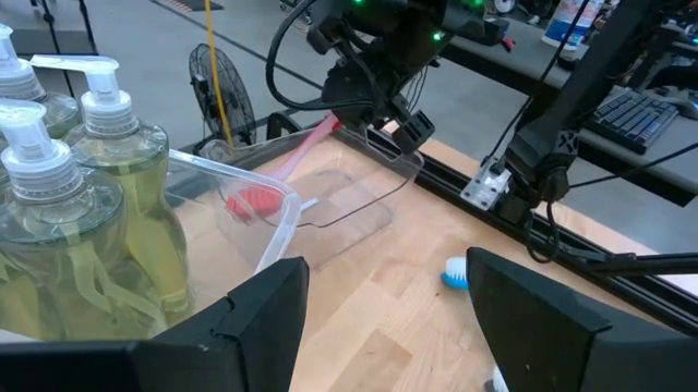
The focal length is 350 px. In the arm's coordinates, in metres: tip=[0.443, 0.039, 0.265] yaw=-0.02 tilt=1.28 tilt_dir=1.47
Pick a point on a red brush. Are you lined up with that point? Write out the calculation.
Red brush: at (263, 197)
Where the gripper would land, going straight down: below the picture
Offset right in the picture ~ -0.062 m
Offset up in the picture ~ 0.183 m
Picture right, in the arm's axes = (cos(yaw), sin(yaw)) = (cos(-0.02), sin(-0.02)) = (1.000, -0.020)
Picture up, in the arm's axes = (-sin(yaw), cos(yaw)) = (0.020, 1.000)
Move = offset right * picture right + offset up * picture up = -0.062 * (1.000, -0.020) + 0.183 * (0.020, 1.000) = (-0.058, 0.184) m
Target = tip + move = (0.443, 0.039) + (-0.058, 0.184) = (0.385, 0.223) m
Length of the move = sqrt((-0.058)**2 + 0.184**2) = 0.193 m
Lined up (within 0.02 m)? 0.193 >= 0.02, so no
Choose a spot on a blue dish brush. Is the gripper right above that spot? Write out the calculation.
Blue dish brush: at (454, 278)
Where the gripper would land, going straight down: below the picture
Offset right in the picture ~ 0.180 m
Offset up in the picture ~ 0.219 m
Picture right, in the arm's axes = (cos(yaw), sin(yaw)) = (cos(-0.02), sin(-0.02)) = (1.000, -0.020)
Picture up, in the arm's axes = (-sin(yaw), cos(yaw)) = (0.020, 1.000)
Move = offset right * picture right + offset up * picture up = 0.180 * (1.000, -0.020) + 0.219 * (0.020, 1.000) = (0.184, 0.215) m
Target = tip + move = (0.443, 0.039) + (0.184, 0.215) = (0.627, 0.254) m
Length of the move = sqrt(0.184**2 + 0.215**2) = 0.283 m
Lined up (within 0.02 m)? 0.283 >= 0.02, so no
